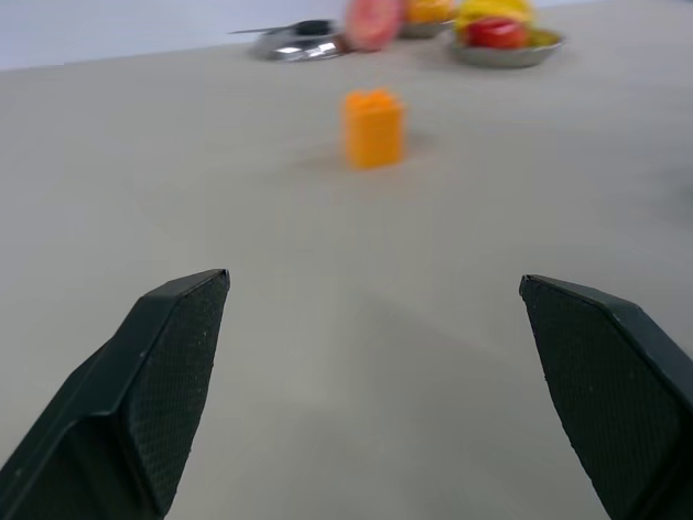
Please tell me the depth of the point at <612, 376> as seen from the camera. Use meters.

0.070

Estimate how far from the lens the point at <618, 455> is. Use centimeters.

6.7

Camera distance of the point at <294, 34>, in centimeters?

57.9

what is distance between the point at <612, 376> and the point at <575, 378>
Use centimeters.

1.0

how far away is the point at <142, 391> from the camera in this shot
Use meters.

0.061

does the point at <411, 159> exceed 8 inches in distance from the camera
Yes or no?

Yes.

